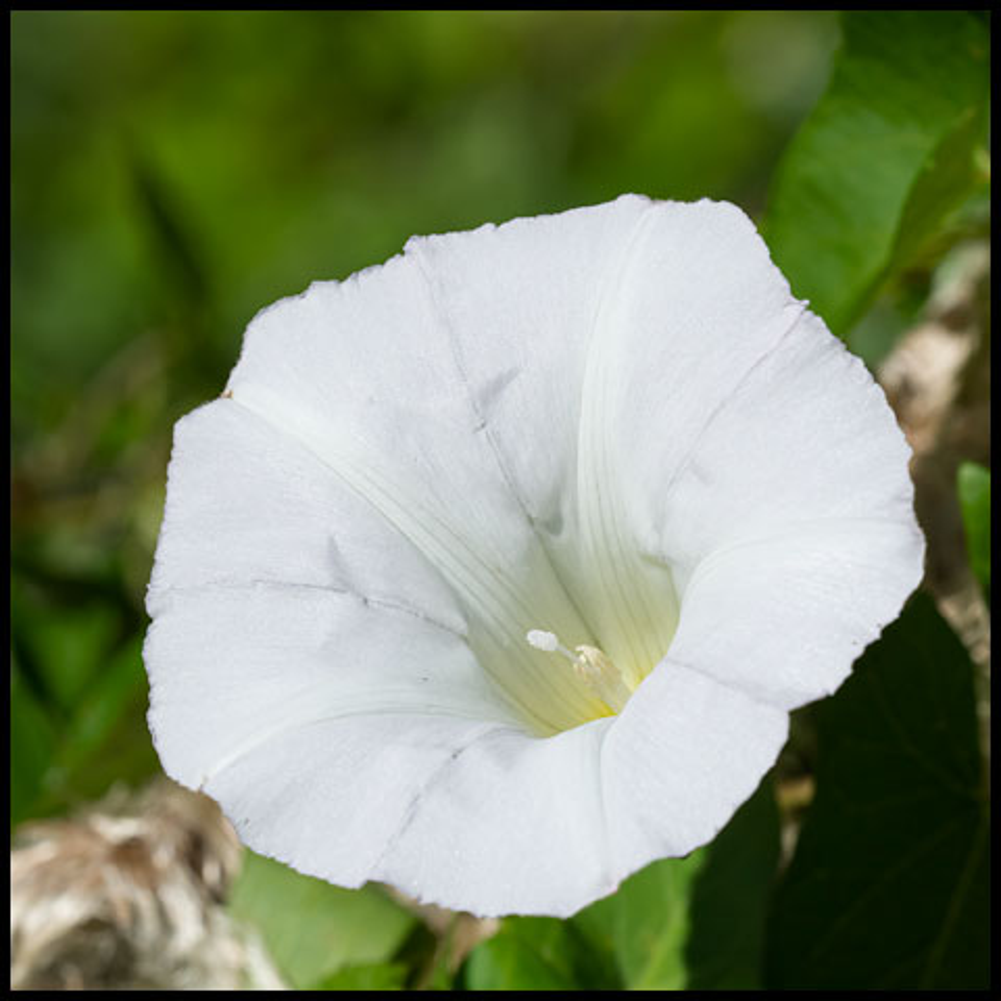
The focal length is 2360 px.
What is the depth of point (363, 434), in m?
0.16
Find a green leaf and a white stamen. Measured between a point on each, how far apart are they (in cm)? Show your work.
Green leaf: pixel (891, 828), depth ≈ 17.3 cm
White stamen: pixel (587, 668), depth ≈ 16.5 cm
Difference across the image ≈ 2.6 cm
Depth difference = 17.3 − 16.5 = 0.8 cm
Straight-line distance = √(difference across the image² + depth difference²) = √(2.6² + 0.8²) = 2.7 cm
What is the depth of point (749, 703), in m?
0.14
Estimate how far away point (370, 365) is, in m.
0.16
